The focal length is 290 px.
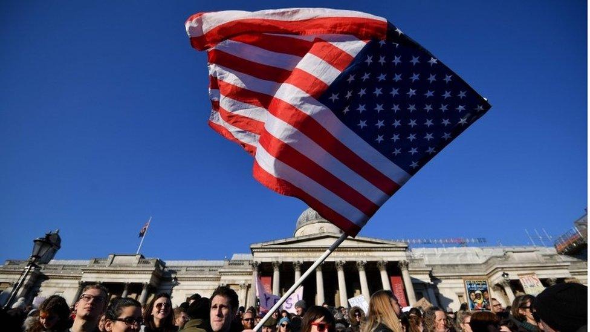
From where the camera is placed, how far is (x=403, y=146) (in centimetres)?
419

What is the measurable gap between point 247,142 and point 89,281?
137 ft

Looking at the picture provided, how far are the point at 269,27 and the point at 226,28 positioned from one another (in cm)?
59

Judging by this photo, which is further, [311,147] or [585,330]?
[311,147]

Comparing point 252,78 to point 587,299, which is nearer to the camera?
point 587,299

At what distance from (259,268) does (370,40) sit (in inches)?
1258

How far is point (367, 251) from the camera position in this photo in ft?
108

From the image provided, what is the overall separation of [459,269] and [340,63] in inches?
1578

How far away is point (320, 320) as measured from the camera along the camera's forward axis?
383 centimetres

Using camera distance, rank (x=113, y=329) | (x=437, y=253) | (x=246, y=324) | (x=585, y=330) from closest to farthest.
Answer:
(x=585, y=330)
(x=113, y=329)
(x=246, y=324)
(x=437, y=253)

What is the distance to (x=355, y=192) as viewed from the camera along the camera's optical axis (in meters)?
4.13

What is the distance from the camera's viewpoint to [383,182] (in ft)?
13.6

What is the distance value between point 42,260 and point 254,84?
386 inches

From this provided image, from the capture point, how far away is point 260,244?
109ft

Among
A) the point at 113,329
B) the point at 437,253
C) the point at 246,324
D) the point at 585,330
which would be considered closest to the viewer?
the point at 585,330

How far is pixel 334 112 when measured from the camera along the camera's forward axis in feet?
13.3

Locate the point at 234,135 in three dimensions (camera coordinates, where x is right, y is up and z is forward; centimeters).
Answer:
(-95, 48, 452)

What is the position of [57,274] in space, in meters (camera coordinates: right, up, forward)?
(-30.22, -13.86, 36.62)

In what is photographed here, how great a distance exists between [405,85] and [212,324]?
13.7 ft

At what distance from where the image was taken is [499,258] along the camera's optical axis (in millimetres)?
34406

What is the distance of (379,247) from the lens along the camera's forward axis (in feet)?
108

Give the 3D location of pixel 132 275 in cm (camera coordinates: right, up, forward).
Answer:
(-1962, -1322, 3475)
